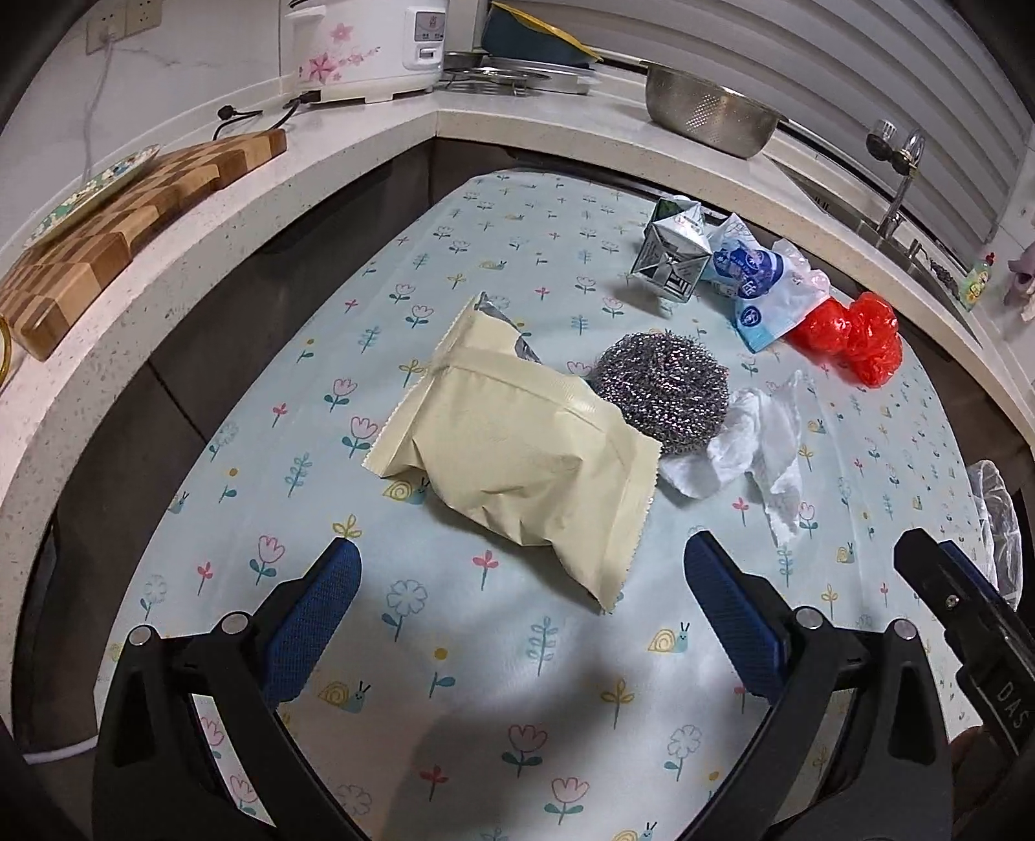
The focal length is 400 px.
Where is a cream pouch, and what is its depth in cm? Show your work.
Position in the image: (518, 466)
Endpoints: (490, 530), (580, 379)
Size in pixels = sqrt((580 - 490)^2 + (530 - 379)^2) = 176 px
Physical size: about 6.7 cm
Depth = focal length * physical size / size in pixels = 400 * 6.7 / 176 = 15.2 cm
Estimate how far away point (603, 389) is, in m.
0.195
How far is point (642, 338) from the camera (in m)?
0.202
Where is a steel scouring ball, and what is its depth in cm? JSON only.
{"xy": [660, 389], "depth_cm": 18.3}
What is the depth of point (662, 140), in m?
0.420
